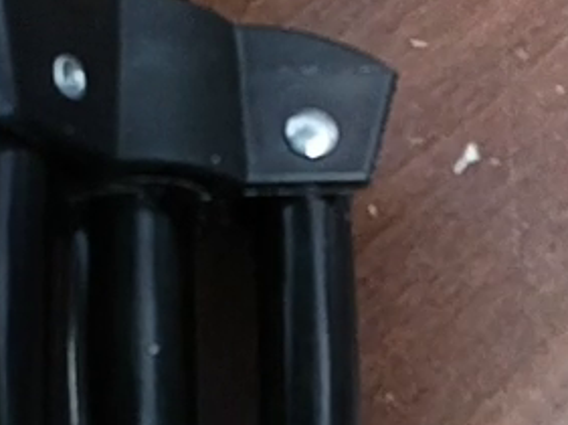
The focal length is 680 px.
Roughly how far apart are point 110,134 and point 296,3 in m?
0.070

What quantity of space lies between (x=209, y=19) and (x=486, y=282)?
0.058 metres

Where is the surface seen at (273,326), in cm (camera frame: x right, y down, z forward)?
(-0.1, 1.3, 7.8)

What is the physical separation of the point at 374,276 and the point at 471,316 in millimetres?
17

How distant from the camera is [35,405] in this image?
2.31 inches

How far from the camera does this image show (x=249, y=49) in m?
0.084

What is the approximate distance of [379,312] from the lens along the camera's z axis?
10.7 cm

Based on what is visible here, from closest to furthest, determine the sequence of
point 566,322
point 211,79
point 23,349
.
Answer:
point 23,349 < point 211,79 < point 566,322

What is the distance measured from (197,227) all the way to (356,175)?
0.80 inches

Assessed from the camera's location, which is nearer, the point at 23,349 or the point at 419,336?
the point at 23,349

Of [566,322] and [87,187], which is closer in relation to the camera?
[87,187]

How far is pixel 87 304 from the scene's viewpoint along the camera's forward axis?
0.240ft

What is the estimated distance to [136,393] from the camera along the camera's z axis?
0.229ft

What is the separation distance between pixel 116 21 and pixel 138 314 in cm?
3.3

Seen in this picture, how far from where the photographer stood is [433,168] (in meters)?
0.112

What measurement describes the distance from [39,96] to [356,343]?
1.77 inches

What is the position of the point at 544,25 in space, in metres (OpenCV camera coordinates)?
(0.047, -0.034, 0.115)

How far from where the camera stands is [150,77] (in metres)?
0.074

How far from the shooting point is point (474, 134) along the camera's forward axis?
0.367ft

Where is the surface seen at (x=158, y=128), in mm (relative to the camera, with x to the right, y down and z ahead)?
(-14, -9, 73)

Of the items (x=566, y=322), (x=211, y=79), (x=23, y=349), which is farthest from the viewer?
(x=566, y=322)

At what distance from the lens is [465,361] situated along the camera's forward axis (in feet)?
0.333

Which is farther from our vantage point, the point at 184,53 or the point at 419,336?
the point at 419,336
